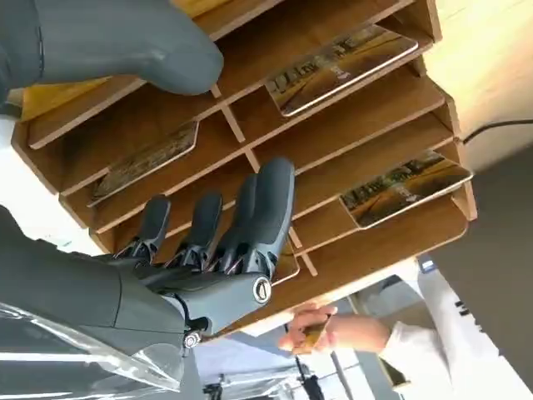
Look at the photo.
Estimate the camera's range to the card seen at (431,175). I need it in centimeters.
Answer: 17.8 cm
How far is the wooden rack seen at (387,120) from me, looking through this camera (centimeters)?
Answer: 18.6 cm
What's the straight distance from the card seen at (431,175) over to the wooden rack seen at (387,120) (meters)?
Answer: 0.035 m
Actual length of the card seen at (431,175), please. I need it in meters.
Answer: 0.055 m
